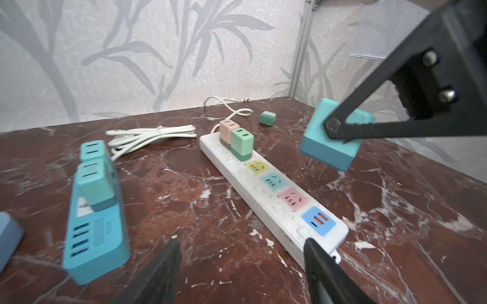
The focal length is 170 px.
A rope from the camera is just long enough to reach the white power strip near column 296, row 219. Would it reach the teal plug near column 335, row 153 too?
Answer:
Yes
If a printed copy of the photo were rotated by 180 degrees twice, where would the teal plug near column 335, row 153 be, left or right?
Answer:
Right
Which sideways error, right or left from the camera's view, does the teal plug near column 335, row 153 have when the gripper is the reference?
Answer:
Right
